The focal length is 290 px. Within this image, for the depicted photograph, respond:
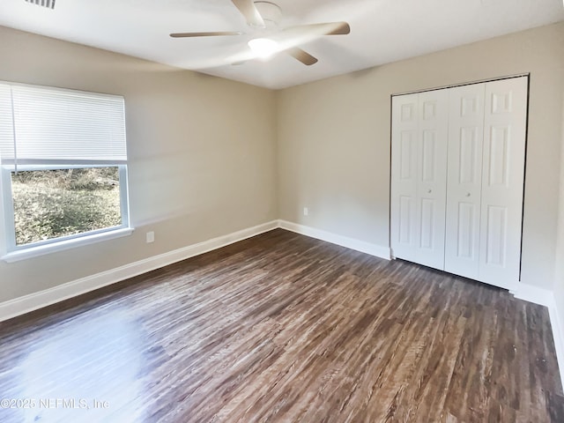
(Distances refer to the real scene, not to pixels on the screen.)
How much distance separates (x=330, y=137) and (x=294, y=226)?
1654 mm

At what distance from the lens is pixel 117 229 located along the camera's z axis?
3.19 m

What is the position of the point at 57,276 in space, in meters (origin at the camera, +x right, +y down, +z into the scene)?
(-2.15, 0.62, 2.74)

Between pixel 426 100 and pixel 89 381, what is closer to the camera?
pixel 89 381

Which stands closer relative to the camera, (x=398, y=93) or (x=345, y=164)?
(x=398, y=93)

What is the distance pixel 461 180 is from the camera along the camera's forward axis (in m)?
3.04

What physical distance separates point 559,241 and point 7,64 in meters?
4.85

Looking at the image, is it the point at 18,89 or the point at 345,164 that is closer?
the point at 18,89

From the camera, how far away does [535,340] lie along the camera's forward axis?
212 cm

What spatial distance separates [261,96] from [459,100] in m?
2.88

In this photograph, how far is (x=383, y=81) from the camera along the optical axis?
354 centimetres

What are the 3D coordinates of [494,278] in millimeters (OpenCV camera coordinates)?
(2174, 689, 2912)

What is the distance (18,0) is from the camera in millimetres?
1986

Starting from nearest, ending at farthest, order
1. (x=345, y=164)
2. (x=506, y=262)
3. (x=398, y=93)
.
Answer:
(x=506, y=262) → (x=398, y=93) → (x=345, y=164)

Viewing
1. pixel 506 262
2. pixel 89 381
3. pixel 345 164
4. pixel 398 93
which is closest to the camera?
pixel 89 381

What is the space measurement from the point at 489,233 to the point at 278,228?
125 inches

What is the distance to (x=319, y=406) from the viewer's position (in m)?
1.59

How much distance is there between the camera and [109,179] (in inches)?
122

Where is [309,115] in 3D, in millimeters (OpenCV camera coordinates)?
(437, -1518, 4484)

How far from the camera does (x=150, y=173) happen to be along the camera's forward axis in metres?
3.37

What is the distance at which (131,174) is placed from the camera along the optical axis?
10.5 feet

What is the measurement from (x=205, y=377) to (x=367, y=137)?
330 centimetres

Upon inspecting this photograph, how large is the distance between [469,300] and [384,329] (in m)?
1.03
